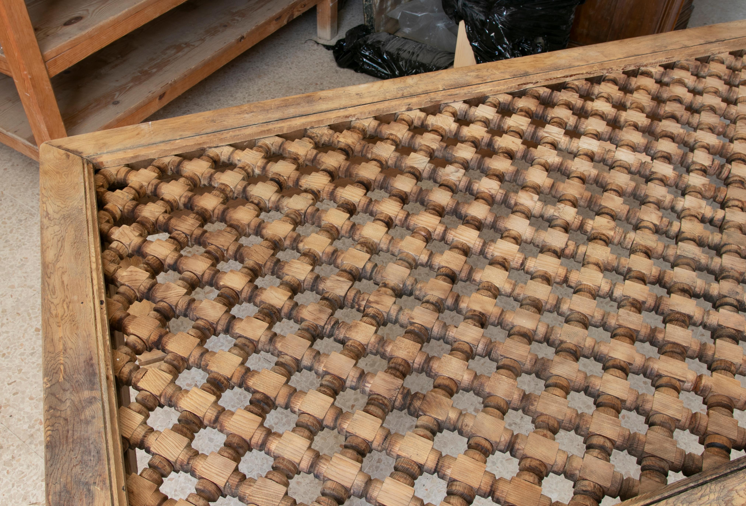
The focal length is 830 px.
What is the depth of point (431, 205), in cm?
180.8
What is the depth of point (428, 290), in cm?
171.0
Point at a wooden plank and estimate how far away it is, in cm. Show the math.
Location: (463, 48)
Edge pixels: (462, 19), (464, 66)
Size in the image = √((464 - 462)² + (66 - 19)²) = 47 px
Physical size ≈ 15.0 cm
Distance = focal length × physical size / size in the image = 830 × 15.0 / 47 = 264.9 cm
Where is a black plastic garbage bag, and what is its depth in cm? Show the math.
Location: (387, 54)
Edge pixels: (326, 47), (453, 62)
Size in the image = √((453 - 326)² + (62 - 47)²) = 128 px
Physical size ≈ 48.1 cm
Distance = focal length × physical size / size in the image = 830 × 48.1 / 128 = 311.9 cm
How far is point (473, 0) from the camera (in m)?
2.913
